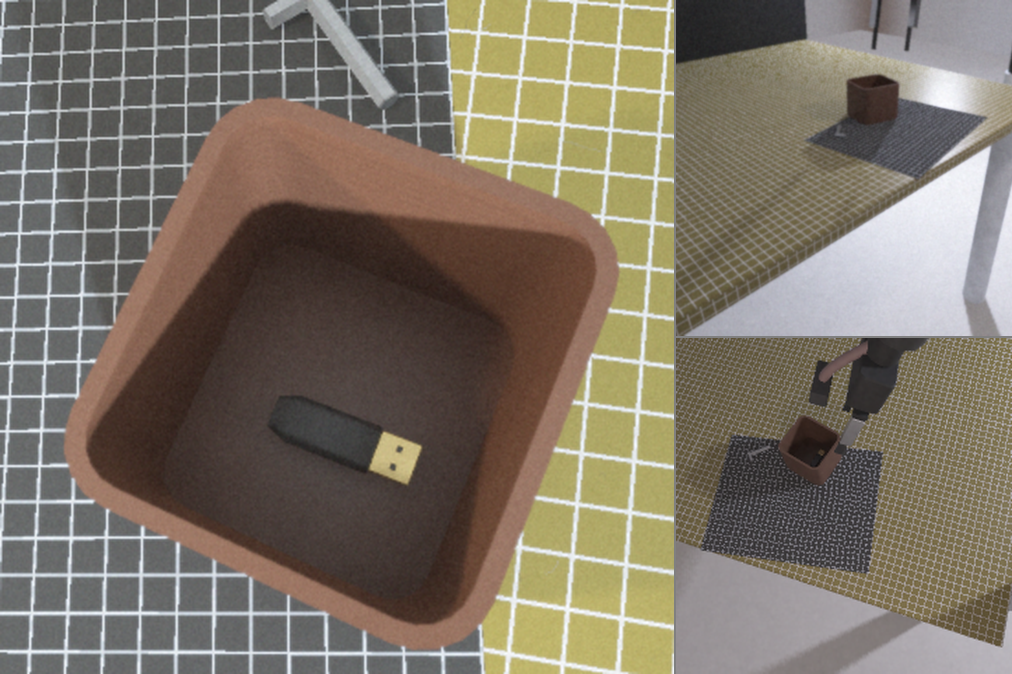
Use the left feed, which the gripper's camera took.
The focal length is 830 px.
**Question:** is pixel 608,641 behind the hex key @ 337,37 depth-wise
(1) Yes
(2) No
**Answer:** 2

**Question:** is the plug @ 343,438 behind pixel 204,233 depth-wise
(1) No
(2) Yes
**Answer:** 2

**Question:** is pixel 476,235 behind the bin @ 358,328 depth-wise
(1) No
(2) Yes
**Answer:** 1

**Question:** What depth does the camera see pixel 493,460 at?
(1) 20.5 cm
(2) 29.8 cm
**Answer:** 1

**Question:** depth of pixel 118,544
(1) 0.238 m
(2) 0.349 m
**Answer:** 1

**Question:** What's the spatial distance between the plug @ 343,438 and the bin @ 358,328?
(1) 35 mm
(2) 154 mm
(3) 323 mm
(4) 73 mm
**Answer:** 1

